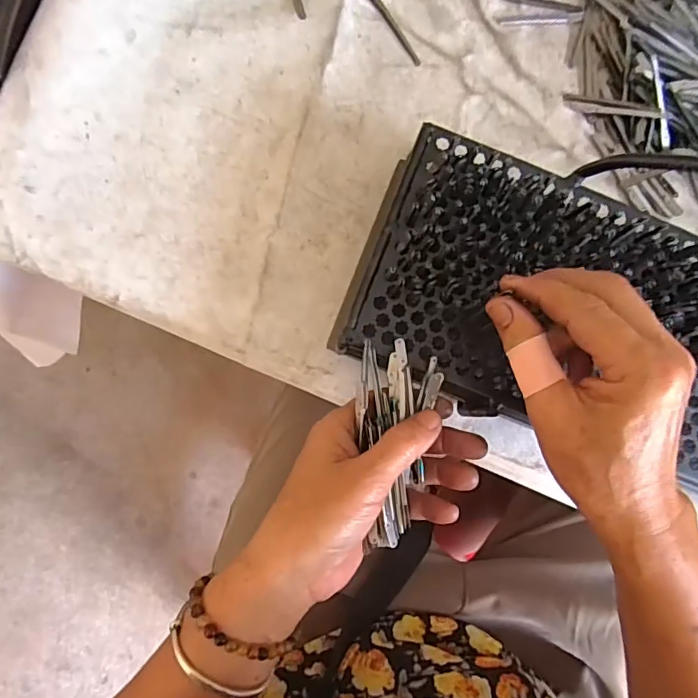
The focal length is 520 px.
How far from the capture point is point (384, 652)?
32.7 cm

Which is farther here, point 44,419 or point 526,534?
point 44,419

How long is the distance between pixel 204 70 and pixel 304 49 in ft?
0.236

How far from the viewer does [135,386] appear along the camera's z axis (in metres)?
0.939

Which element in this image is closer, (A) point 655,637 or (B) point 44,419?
(A) point 655,637

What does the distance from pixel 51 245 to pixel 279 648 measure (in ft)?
0.952

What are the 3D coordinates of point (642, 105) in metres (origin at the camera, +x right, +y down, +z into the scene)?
(0.212, -0.175, 0.398)

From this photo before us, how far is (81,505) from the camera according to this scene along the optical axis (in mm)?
892

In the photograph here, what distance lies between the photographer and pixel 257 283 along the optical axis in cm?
36.2

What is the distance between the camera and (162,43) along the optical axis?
0.381 metres

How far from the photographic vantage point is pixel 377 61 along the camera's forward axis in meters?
0.394

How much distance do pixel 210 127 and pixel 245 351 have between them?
16.0 centimetres

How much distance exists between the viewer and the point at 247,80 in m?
0.382

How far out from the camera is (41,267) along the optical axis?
0.351 metres

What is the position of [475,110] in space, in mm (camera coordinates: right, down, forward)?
(92, -172, 396)

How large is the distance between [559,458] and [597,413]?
29 millimetres

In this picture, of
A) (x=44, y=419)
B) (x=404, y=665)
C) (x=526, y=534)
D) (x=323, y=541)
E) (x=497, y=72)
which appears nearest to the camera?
(x=323, y=541)

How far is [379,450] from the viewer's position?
26.5cm

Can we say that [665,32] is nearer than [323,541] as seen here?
No

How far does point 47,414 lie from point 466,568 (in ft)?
2.621

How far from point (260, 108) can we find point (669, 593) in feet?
1.244

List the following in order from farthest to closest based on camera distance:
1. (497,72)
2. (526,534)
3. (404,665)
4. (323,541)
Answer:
(526,534) > (497,72) > (404,665) > (323,541)

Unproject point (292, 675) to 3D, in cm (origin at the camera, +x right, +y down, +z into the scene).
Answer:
(-3.6, 21.0, 32.2)
